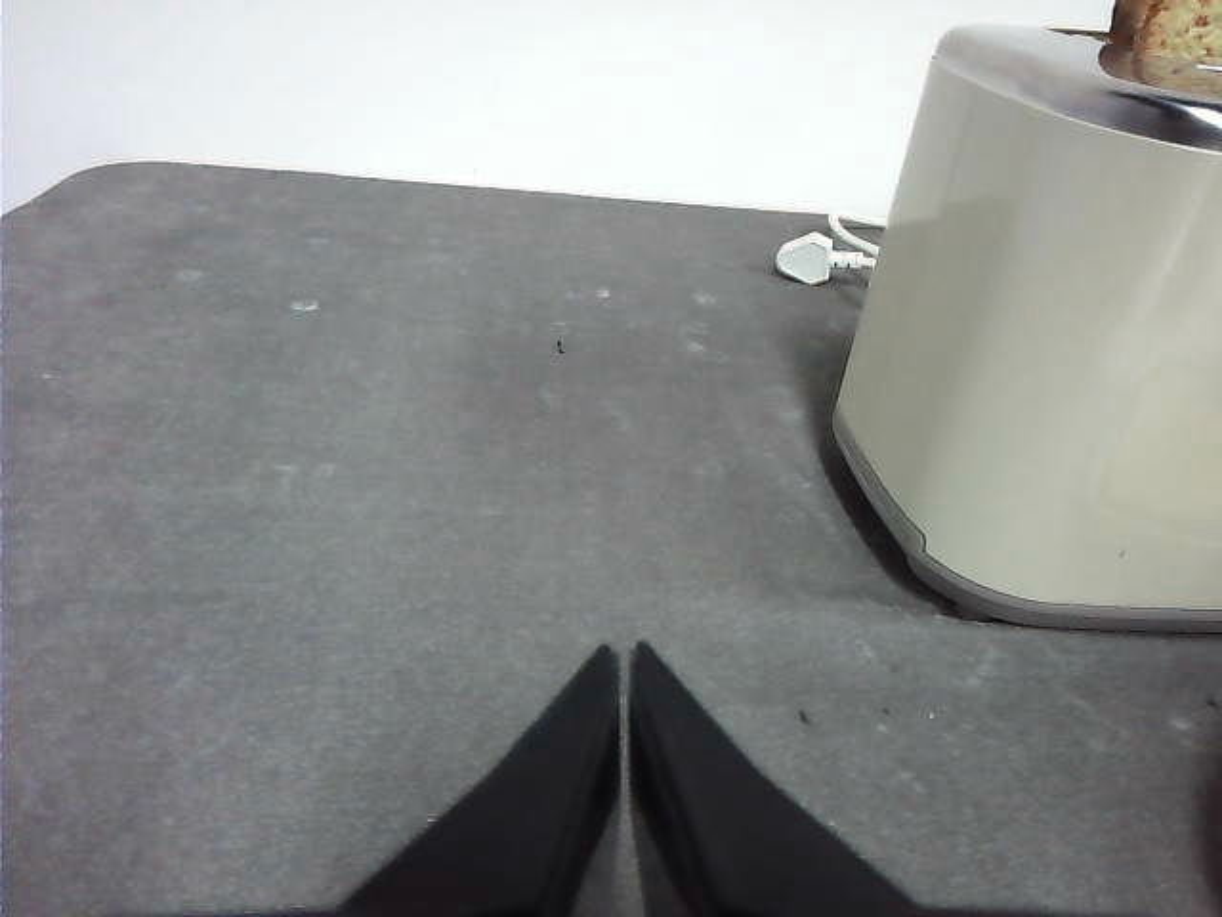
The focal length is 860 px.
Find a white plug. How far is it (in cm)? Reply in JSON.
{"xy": [808, 258], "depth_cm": 60.0}
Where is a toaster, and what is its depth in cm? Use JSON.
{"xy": [1028, 419], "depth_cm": 27.0}
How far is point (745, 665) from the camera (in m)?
0.293
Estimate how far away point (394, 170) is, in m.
0.699
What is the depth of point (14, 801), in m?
0.227
